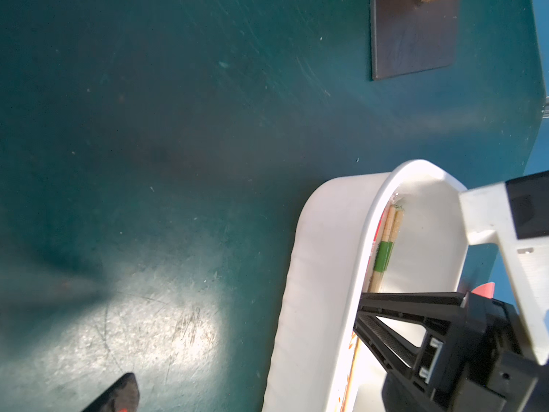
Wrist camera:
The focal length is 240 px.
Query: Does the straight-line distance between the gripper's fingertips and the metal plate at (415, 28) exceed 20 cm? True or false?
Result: true
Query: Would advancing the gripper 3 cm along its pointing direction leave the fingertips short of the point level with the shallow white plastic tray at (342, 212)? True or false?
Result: true
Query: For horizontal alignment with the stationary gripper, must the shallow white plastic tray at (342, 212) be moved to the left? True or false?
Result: true
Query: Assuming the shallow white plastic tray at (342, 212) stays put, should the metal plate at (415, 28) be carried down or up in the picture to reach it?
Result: down
